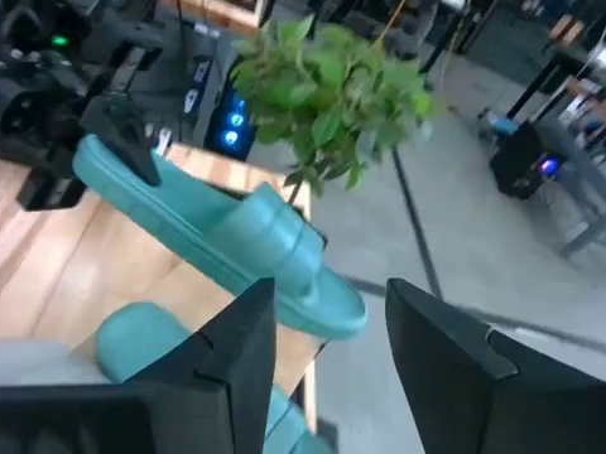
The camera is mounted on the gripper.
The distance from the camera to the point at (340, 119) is 0.43 m.
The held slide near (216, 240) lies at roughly 0.29 m from the camera.
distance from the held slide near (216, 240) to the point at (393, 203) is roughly 2.47 m
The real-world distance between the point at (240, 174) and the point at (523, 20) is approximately 4.63 m.
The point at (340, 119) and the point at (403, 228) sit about 2.17 m from each other.
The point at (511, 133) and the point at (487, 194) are 1.11 m apart.
